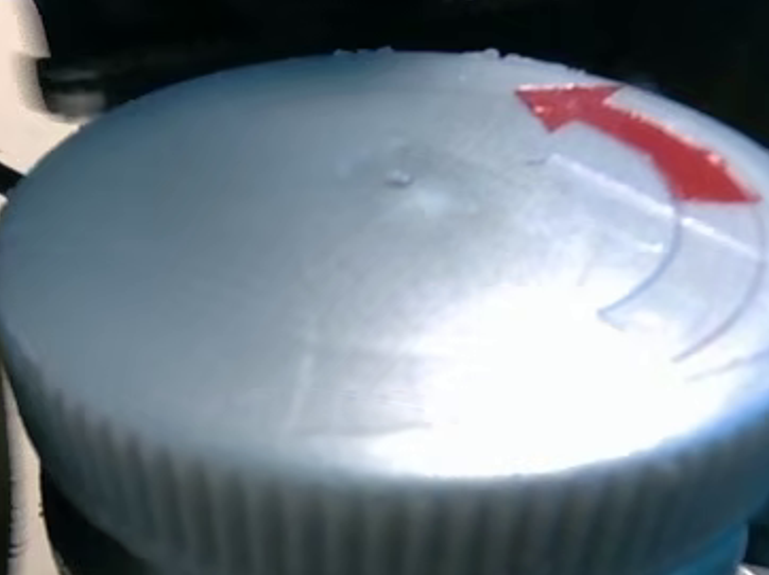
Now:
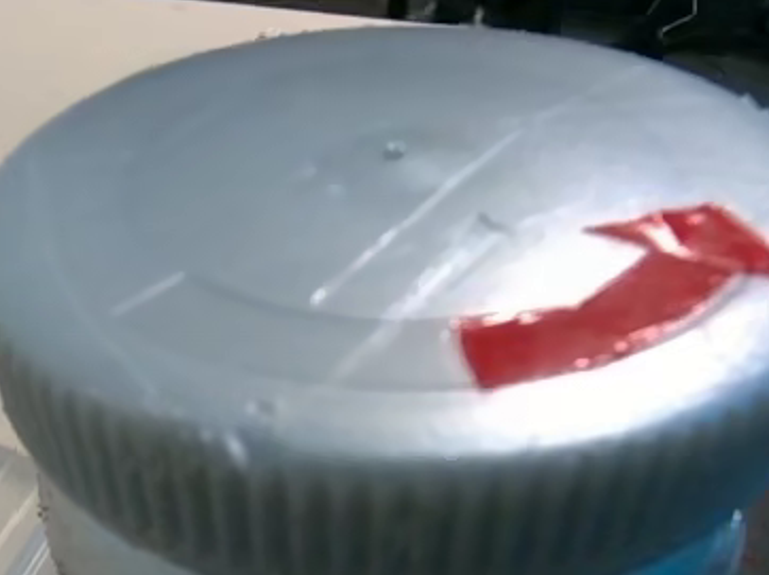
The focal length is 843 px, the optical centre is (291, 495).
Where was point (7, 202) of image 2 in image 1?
moved
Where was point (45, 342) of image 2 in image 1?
moved
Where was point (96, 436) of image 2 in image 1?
on the gripper
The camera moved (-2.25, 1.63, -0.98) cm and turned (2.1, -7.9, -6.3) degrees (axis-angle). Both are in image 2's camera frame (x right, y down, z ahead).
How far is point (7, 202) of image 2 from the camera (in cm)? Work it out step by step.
Match in image 1: it moved, so can't triangulate
Depth: about 6.6 cm
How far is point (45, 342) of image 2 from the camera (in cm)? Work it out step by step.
Match in image 1: it moved, so can't triangulate
Depth: about 5.4 cm
